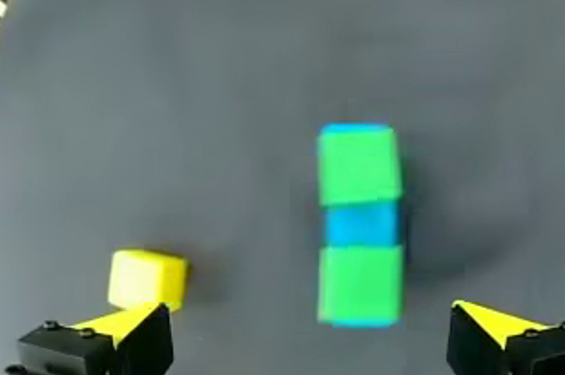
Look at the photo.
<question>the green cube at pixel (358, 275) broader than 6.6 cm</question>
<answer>no</answer>
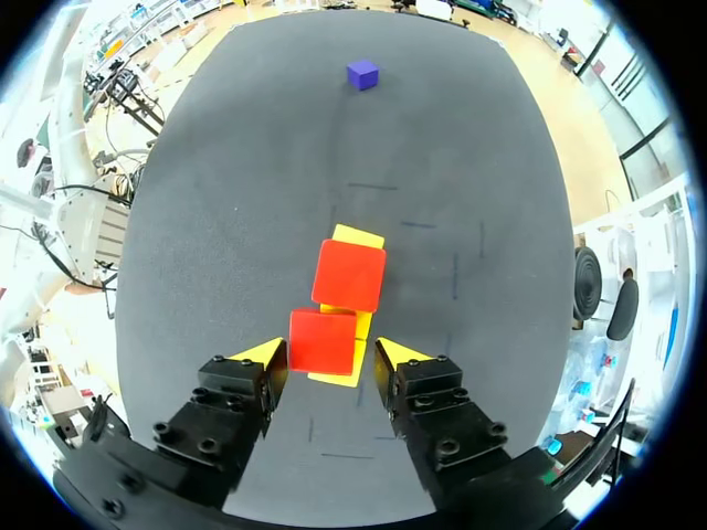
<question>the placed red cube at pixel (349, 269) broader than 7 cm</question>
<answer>no</answer>
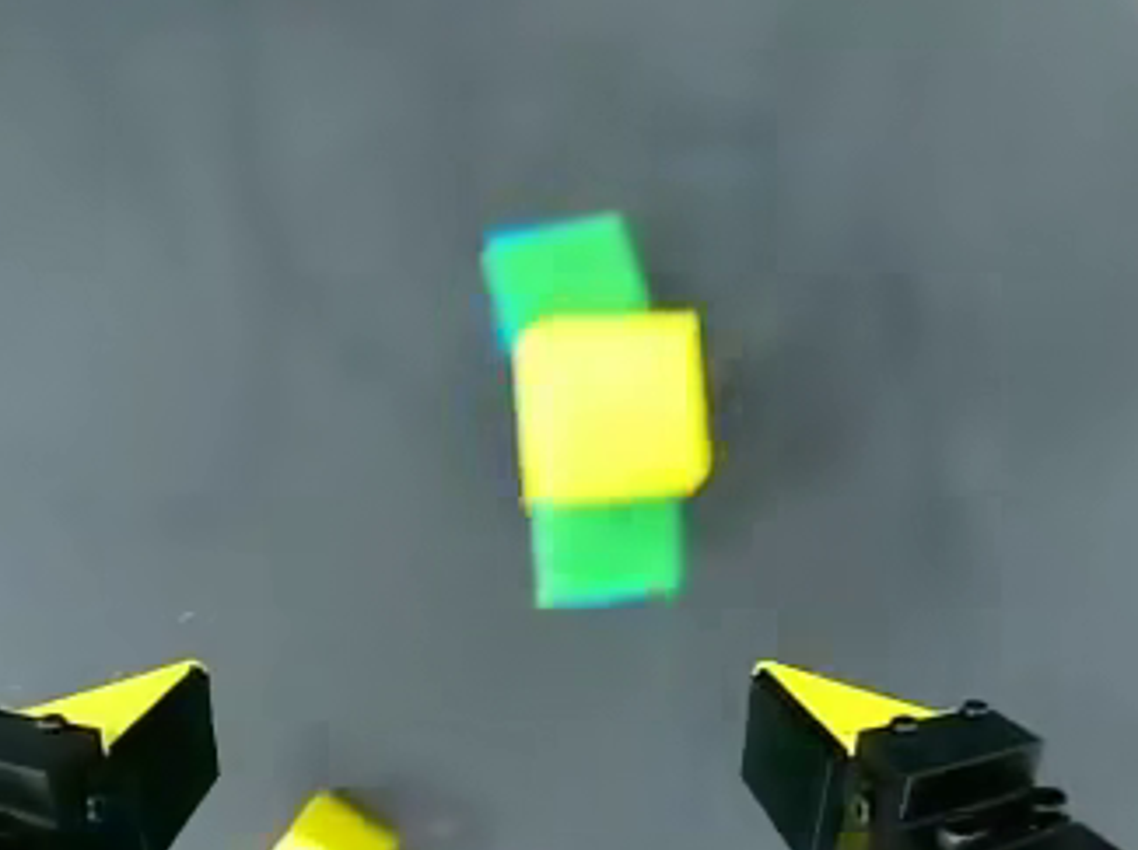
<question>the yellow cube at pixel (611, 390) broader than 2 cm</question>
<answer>yes</answer>
